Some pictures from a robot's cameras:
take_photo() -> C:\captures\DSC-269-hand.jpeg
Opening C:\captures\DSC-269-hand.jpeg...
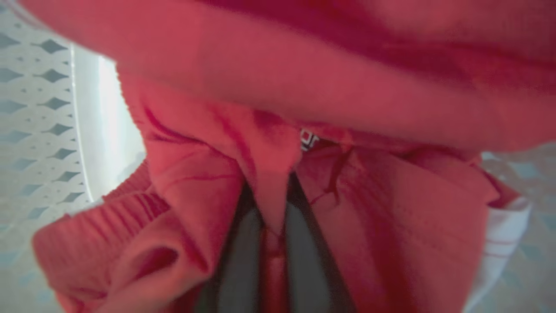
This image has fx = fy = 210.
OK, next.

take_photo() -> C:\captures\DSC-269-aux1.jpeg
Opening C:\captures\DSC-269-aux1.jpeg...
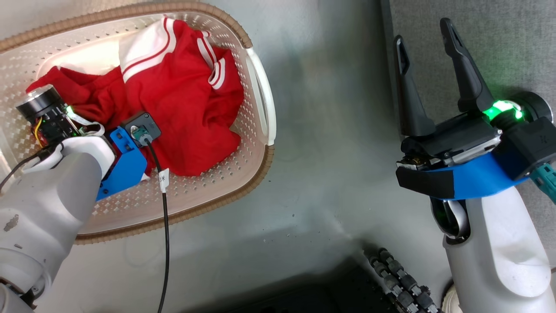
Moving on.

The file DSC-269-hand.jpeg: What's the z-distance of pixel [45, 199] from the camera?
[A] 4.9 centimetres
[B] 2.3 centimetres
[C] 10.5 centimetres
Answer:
[C]
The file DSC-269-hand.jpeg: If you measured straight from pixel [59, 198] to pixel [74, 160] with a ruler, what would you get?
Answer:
2.2 centimetres
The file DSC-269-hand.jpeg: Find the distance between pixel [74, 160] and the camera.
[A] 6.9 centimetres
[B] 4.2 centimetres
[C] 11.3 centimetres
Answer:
[C]
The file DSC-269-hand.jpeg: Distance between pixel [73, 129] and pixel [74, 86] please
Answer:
2.4 centimetres
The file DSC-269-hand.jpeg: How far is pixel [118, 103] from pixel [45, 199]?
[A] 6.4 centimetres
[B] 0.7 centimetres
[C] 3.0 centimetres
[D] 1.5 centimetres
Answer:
[A]
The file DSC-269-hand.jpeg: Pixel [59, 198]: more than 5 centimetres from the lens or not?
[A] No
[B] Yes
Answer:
[B]
